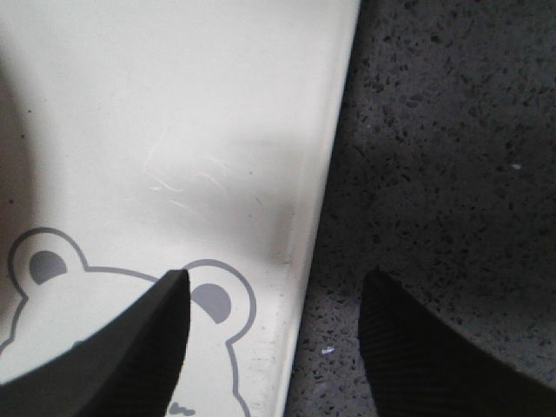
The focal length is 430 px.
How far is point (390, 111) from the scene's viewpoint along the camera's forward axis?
0.147m

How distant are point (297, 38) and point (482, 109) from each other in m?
0.066

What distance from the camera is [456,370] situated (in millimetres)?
72

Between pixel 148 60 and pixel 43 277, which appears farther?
pixel 43 277

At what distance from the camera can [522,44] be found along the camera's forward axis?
13.6 cm

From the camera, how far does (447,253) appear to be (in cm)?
15.3

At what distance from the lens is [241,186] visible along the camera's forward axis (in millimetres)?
161

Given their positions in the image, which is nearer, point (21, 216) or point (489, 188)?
point (489, 188)

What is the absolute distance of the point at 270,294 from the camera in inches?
6.60

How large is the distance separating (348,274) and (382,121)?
5.8 centimetres

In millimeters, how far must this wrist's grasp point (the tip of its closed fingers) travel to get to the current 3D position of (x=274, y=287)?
47

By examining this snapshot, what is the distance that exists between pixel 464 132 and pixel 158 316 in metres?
0.113

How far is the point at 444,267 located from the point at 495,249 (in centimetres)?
1.8

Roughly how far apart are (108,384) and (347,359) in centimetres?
12.1

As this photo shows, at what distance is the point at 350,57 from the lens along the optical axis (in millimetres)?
145

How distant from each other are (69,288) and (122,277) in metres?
0.025

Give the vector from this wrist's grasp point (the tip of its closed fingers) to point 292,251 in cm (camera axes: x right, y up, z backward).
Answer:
(0.6, 0.8, -4.2)

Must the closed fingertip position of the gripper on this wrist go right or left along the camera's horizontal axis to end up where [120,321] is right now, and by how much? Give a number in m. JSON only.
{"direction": "left", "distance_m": 0.032}

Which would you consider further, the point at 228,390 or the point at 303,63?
the point at 228,390

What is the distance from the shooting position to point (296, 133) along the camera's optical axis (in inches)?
6.02

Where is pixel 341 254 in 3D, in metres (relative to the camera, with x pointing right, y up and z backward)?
(0.024, -0.023, -0.160)

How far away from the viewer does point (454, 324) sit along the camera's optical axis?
158 mm

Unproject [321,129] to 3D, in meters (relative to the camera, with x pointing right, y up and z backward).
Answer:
(0.016, 0.023, -0.151)

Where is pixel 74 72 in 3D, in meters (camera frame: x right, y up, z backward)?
(-0.076, 0.046, -0.163)

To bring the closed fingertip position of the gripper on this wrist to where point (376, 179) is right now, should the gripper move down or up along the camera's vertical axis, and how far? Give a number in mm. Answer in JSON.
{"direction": "up", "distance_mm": 35}
